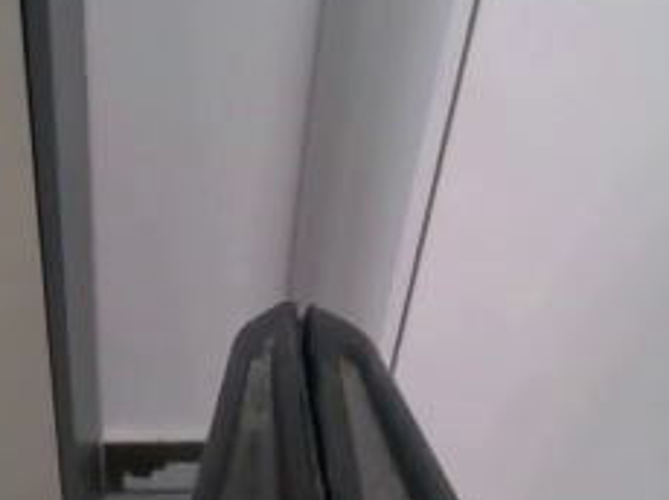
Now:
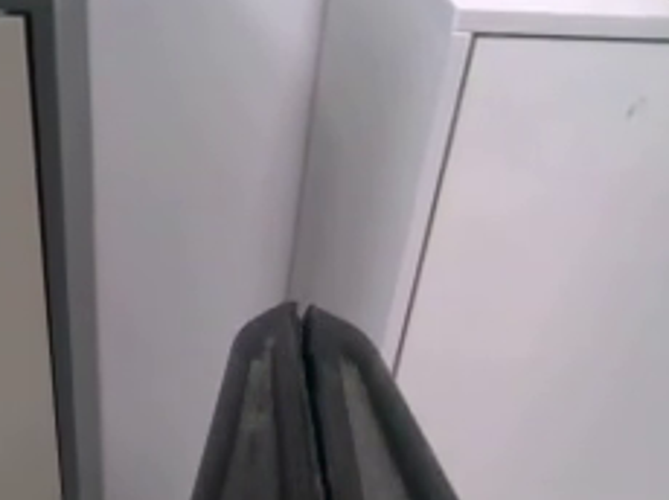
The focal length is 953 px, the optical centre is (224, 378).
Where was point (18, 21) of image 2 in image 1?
out of view
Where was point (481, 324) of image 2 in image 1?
[546, 87]
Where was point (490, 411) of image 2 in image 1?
[552, 207]
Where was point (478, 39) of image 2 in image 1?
out of view
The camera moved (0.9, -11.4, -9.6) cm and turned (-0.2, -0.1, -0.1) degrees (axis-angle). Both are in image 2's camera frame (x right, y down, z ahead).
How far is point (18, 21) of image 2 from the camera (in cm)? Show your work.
Same point in image 1: out of view, so can't triangulate
Depth by eye ≈ 44.2 cm
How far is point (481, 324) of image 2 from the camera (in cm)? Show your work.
Same point in image 1: (546, 87)
Lens distortion: small
Corrected for the turn = (546, 87) rotated by (0.2, 0.1, 0.1) degrees = (549, 84)
Parallax in y = 84 − 324 = -240 px
Pixels from centre = 84 − 378 = -294 px
Depth = (focal length × move down − pixels from centre × move ahead) / parallax = (953 × (-11.4) − (-294) × (-9.6)) / (-240) = (-10864.2 − 2822.4) / (-240) = -13686.6 / (-240) = 57.0 cm
